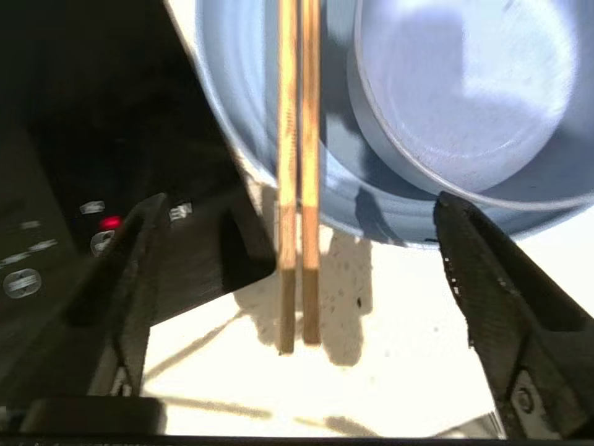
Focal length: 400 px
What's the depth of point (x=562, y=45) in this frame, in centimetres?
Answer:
17.2
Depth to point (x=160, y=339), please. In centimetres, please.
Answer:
19.1
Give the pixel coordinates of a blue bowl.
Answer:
(x=461, y=93)
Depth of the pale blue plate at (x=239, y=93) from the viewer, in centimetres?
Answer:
16.5
